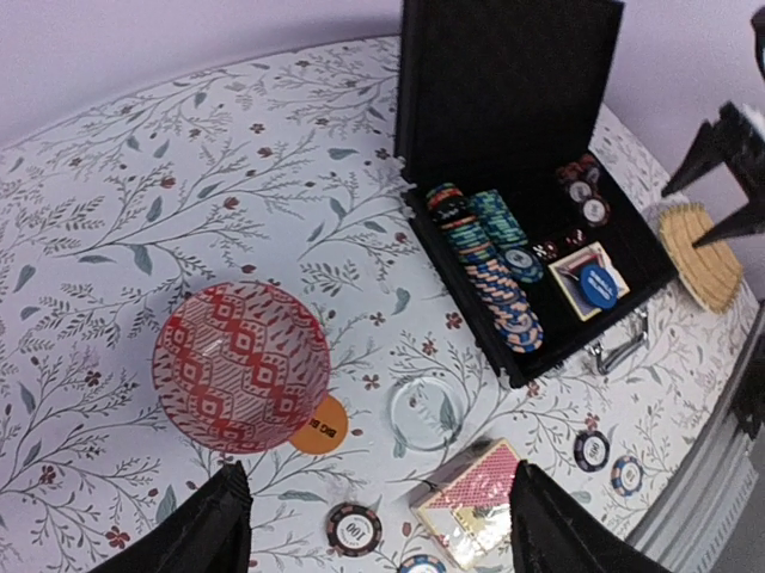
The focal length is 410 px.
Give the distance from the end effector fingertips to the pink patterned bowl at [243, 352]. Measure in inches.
roughly 8.8 in
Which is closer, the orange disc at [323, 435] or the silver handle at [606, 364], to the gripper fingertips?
the orange disc
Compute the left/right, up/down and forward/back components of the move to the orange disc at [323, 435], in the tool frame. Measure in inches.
1.7 in left, then 5.4 in down, then 5.7 in forward
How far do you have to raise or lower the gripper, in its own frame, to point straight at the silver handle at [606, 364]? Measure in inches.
5.7 in down
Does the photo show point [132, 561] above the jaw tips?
no
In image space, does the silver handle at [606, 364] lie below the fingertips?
no
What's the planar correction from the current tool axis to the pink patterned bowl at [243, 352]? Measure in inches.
4.1 in left, then 3.5 in down
